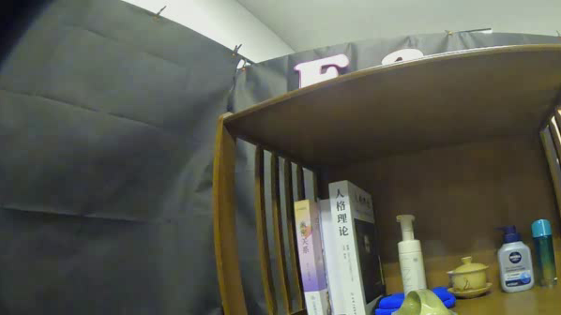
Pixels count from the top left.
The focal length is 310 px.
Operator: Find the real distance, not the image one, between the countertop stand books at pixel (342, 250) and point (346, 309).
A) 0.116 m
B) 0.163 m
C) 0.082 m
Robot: A
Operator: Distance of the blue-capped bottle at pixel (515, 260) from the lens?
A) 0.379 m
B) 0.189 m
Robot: A
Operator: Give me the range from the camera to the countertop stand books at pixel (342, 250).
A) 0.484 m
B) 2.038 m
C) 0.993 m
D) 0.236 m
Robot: A
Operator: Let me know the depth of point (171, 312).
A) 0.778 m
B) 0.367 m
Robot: A
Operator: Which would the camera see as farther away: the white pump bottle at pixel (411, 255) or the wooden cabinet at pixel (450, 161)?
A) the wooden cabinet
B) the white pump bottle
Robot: A
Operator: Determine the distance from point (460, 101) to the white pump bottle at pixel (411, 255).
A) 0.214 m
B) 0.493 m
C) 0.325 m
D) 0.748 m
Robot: C
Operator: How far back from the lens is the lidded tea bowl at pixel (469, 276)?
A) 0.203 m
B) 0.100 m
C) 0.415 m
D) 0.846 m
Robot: C
